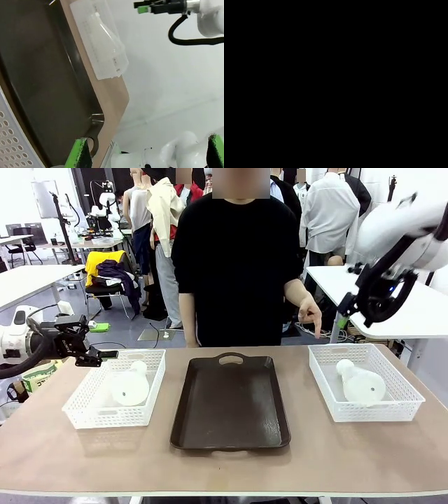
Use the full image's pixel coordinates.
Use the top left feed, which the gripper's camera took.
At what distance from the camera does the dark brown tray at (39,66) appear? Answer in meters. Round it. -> 0.4 m
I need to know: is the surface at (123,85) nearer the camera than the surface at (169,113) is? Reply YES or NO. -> YES
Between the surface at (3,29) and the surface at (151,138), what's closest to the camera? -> The surface at (3,29)
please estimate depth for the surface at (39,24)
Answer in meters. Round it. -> 0.5 m
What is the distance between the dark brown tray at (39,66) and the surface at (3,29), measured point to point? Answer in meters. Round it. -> 0.1 m
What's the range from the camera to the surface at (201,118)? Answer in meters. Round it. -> 1.5 m
